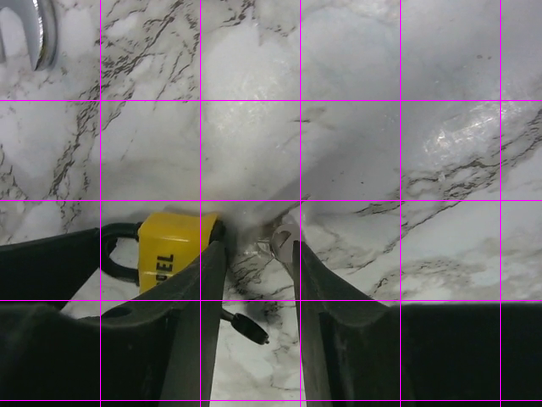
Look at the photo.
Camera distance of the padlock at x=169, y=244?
15.3 cm.
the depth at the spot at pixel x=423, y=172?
13.9 cm.
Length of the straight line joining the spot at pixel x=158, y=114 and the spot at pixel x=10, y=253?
9.5 cm.
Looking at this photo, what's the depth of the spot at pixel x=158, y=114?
16.0 cm.
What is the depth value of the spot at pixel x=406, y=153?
13.8 cm.
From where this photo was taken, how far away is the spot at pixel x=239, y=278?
18.9 cm.
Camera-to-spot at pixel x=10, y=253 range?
15.3 cm.
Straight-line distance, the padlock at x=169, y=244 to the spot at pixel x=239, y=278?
5.2 cm.
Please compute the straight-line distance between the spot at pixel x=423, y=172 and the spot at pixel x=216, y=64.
10.0 cm.
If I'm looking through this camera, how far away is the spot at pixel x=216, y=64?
14.3 cm.
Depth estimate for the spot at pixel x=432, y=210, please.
14.5 cm.
